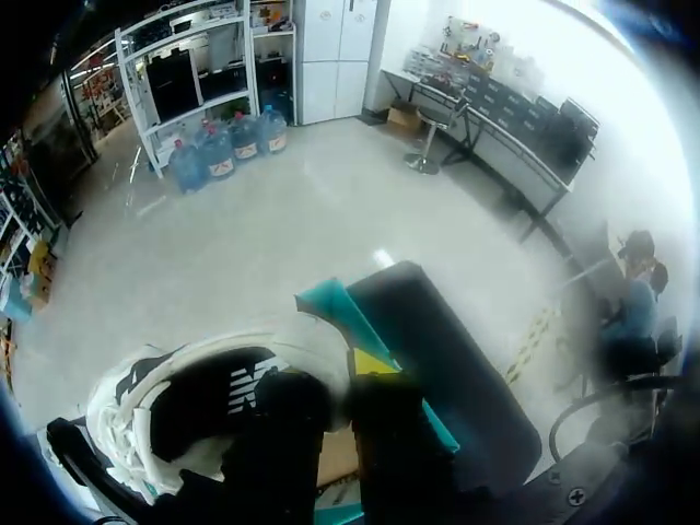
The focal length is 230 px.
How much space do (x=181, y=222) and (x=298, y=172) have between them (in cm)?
107.4

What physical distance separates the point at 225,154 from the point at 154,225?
0.865m

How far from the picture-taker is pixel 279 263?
1393 mm

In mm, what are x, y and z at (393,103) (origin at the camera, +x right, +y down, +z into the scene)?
(619, -1989, 2285)

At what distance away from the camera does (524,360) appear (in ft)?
3.716

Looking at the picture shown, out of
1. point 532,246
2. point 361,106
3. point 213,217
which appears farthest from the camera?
point 361,106

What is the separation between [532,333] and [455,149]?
6.688 feet

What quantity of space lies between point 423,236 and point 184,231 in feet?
5.914

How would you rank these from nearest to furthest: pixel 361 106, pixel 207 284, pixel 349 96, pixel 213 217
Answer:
pixel 207 284
pixel 213 217
pixel 349 96
pixel 361 106

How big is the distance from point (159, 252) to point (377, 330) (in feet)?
5.699

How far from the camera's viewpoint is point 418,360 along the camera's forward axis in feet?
1.304

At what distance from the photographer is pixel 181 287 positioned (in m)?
1.235

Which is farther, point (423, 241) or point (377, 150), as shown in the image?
point (377, 150)

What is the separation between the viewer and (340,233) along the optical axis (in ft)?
5.082

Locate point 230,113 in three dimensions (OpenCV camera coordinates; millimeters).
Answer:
(-1153, -1557, 1782)

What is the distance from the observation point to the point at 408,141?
228.8 centimetres

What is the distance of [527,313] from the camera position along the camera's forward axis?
132.6 cm

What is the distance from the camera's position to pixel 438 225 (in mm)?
1667

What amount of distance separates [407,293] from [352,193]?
143.9cm

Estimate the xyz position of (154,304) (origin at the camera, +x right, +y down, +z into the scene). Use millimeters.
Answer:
(-1255, 263, 1148)

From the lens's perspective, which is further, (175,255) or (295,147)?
(295,147)

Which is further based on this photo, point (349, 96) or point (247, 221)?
point (349, 96)

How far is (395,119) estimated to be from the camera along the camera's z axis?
2233 millimetres
